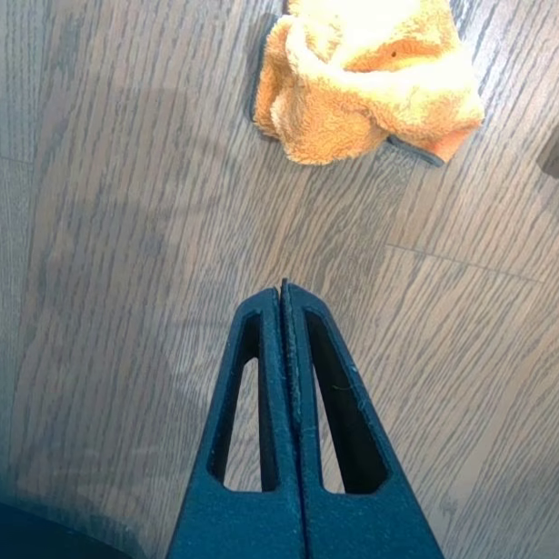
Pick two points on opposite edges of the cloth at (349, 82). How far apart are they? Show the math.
Real size ≈ 12.9 cm
Opposite edges: (258, 82), (478, 82)
Apparent size = 478 − 258 = 220 px
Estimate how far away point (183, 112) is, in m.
0.390
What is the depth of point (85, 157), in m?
0.406
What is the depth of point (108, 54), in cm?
37.6
